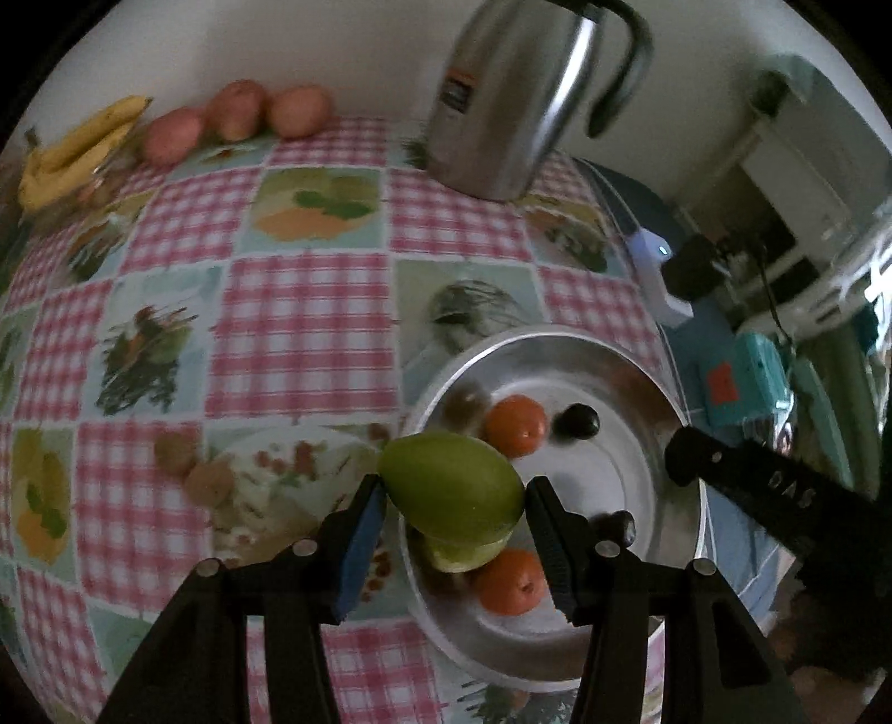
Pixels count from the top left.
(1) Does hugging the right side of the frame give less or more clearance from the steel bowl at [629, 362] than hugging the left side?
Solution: less
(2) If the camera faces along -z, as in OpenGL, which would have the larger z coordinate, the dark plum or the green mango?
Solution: the green mango
